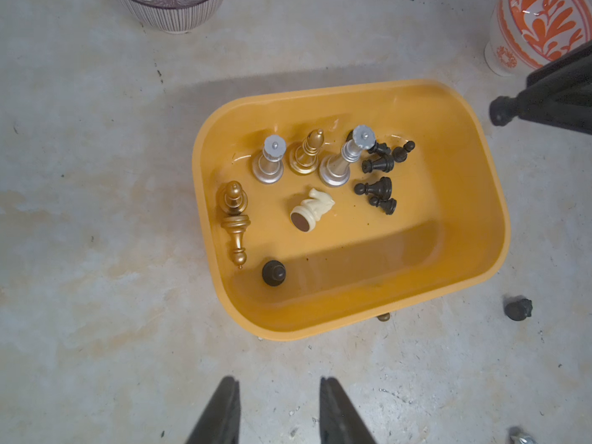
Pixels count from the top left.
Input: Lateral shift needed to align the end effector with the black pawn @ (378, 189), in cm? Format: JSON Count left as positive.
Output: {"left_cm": -10.4}
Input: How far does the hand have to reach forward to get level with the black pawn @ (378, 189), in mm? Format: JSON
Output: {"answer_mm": 191}
